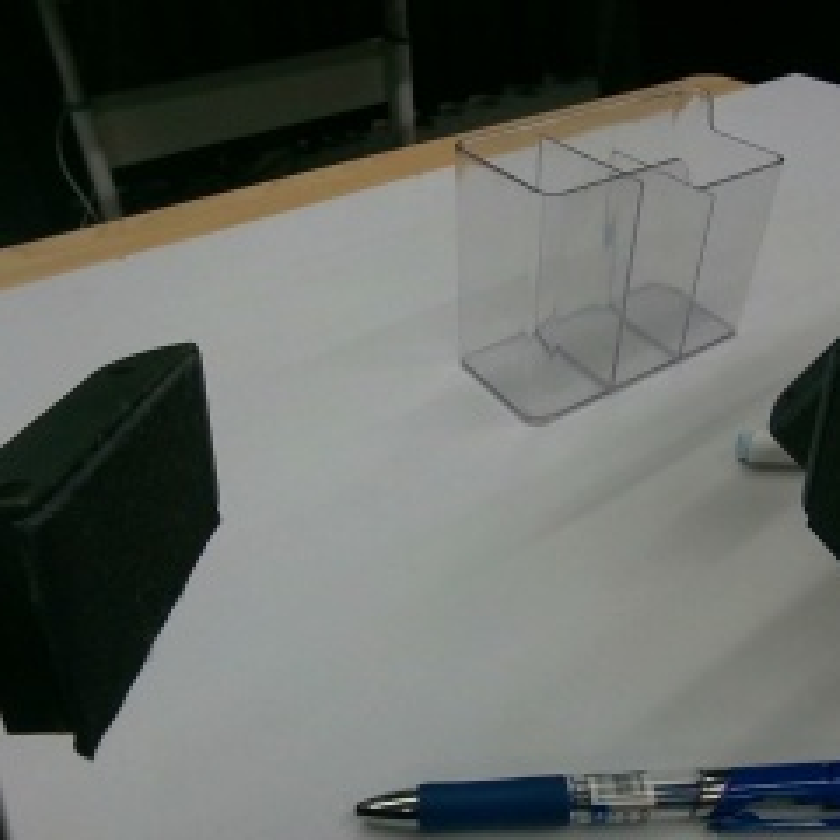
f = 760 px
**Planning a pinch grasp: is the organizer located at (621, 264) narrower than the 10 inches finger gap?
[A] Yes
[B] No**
[A] Yes

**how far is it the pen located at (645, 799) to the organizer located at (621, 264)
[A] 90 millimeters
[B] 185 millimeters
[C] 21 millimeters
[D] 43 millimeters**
[B] 185 millimeters

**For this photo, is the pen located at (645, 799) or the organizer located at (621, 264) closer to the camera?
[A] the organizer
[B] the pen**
[B] the pen

